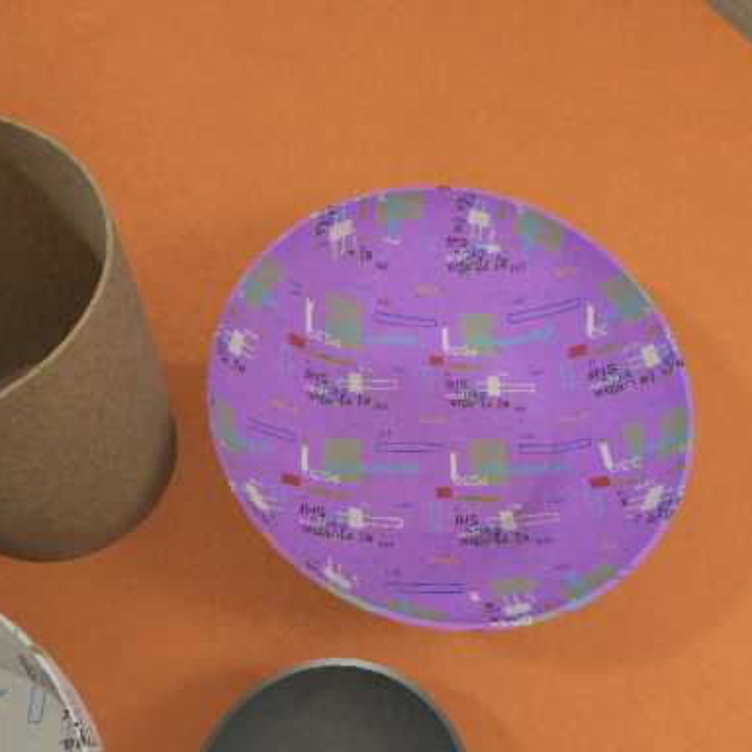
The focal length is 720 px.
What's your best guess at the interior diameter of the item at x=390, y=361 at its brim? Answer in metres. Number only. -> 0.25
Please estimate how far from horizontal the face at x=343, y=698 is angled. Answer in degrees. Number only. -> 43
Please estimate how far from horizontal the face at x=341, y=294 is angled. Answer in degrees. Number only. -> 40
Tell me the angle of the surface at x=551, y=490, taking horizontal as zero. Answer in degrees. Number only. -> 34
